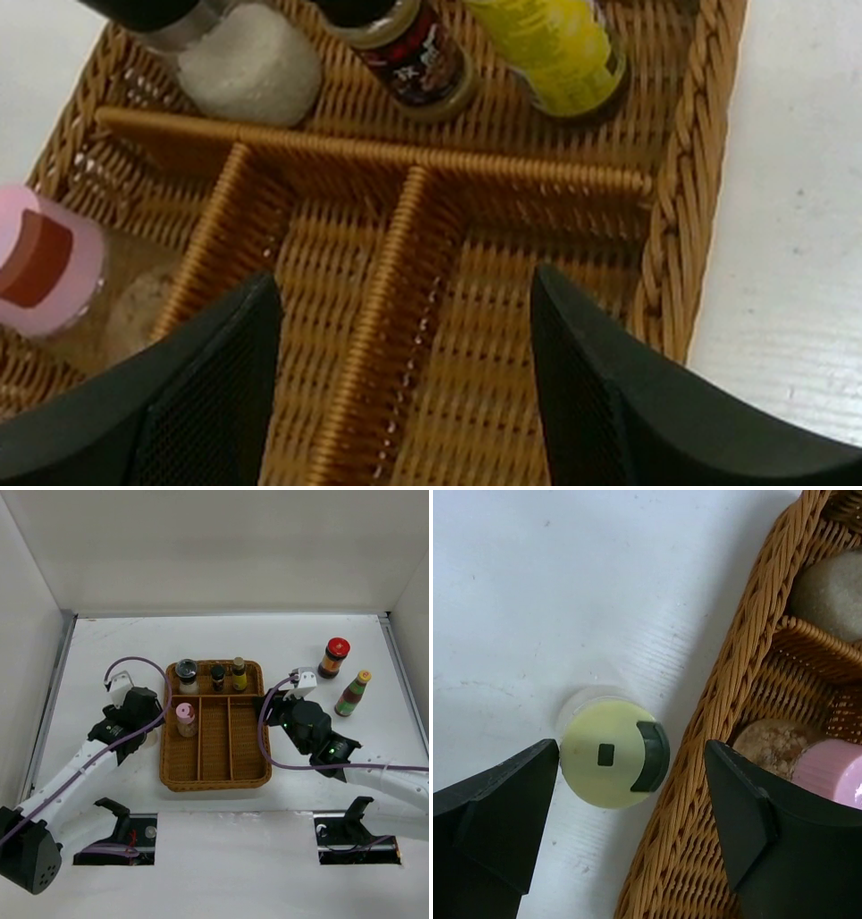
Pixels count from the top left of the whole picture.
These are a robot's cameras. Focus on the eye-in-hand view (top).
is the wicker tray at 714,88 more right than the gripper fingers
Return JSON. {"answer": true}
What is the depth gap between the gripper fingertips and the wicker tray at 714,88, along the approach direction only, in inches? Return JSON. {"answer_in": 4.7}
